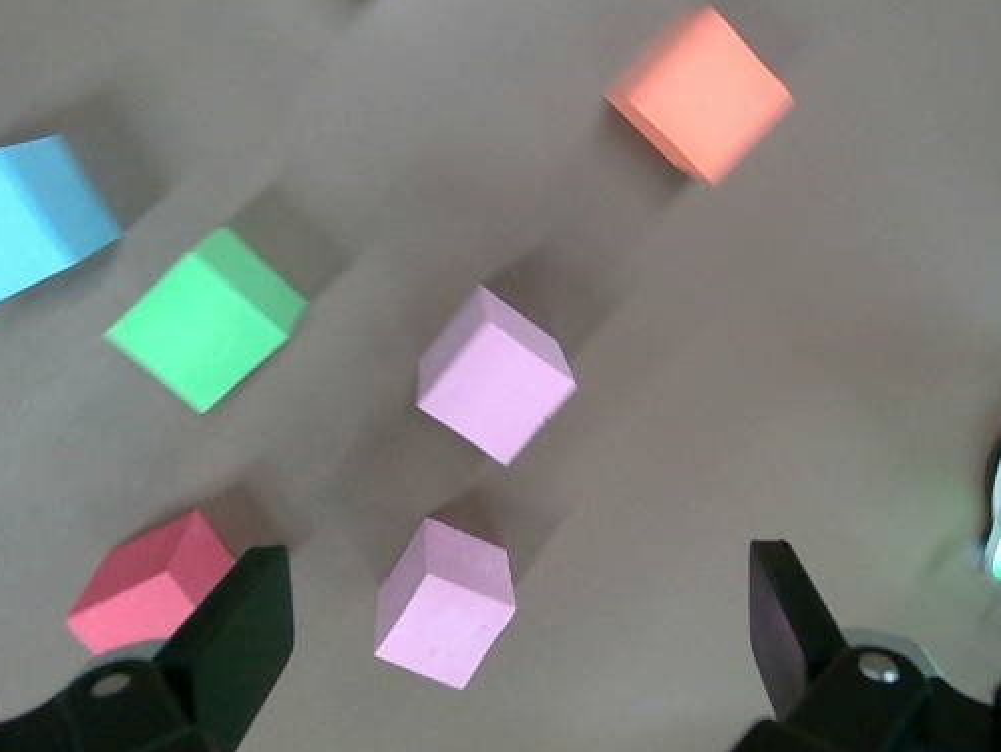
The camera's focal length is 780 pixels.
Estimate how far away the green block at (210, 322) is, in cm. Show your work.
Real size ≈ 7.8 cm
Endpoints: (156, 374), (269, 266)
Size in pixels = √((269 − 156)² + (374 − 266)²) = 156 px
Distance = focal length × real size / size in pixels = 780 × 7.8 / 156 = 39.0 cm
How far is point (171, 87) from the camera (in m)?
0.400
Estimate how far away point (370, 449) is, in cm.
47.4
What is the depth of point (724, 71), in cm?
38.6
